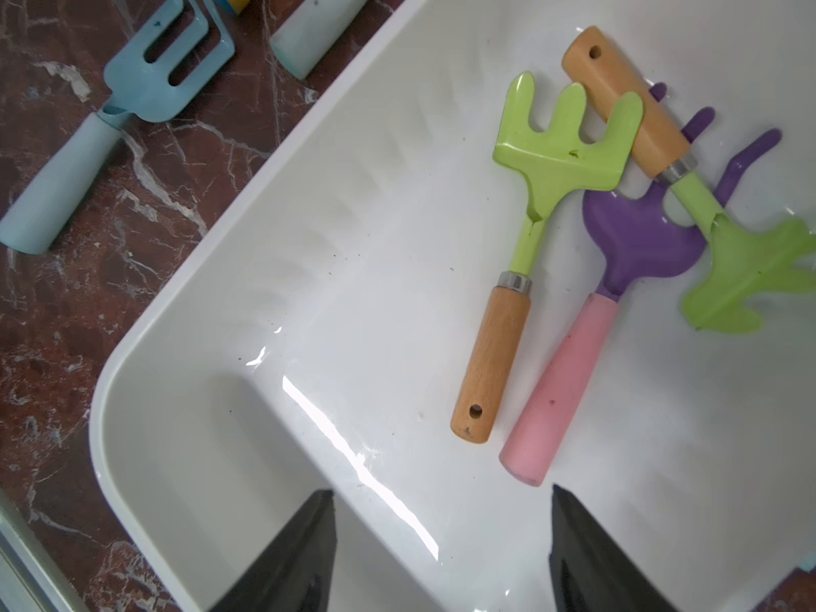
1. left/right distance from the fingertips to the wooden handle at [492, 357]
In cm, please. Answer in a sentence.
Measured sideways from the fingers, the position of the wooden handle at [492, 357] is 2.7 centimeters to the right.
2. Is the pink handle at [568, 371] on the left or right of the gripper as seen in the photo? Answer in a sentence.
With respect to the fingers, the pink handle at [568, 371] is located on the right.
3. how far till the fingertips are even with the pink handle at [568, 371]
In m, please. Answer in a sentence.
The remaining forward travel before the fingers are even with the pink handle at [568, 371] is 0.086 meters.
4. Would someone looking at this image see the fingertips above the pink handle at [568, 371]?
No.
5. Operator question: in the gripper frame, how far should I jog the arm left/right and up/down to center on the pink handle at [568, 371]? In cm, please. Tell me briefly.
Go 6.7 centimeters to the right and 2.1 centimeters down.
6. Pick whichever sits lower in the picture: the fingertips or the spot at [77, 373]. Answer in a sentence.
In the picture, the fingertips appear lower than the spot at [77, 373].
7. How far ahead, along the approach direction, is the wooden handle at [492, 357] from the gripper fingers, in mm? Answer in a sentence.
The along-axis distance from the fingertips to the wooden handle at [492, 357] works out to 91 millimeters.
